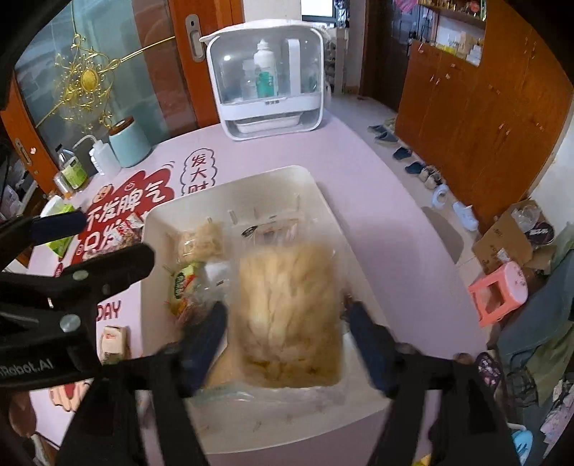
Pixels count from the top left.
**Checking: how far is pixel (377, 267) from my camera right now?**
30.5 centimetres or so.

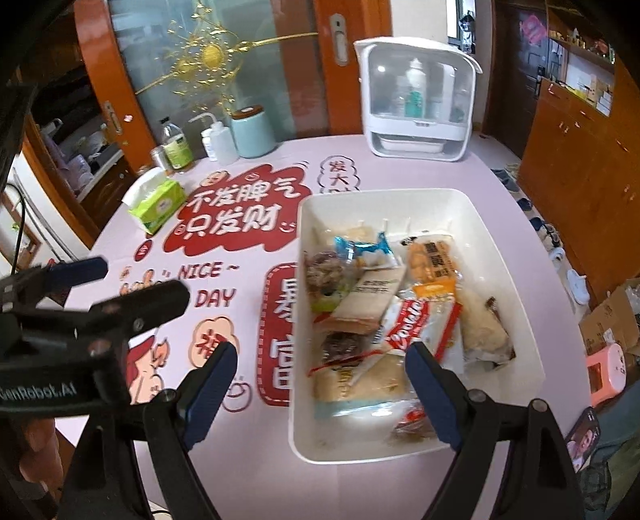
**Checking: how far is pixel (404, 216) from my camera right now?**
35.4 centimetres or so.

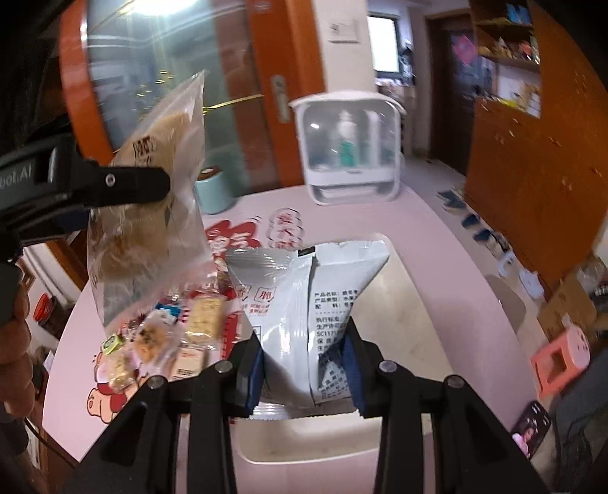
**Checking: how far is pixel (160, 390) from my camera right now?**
5.9 centimetres or so.

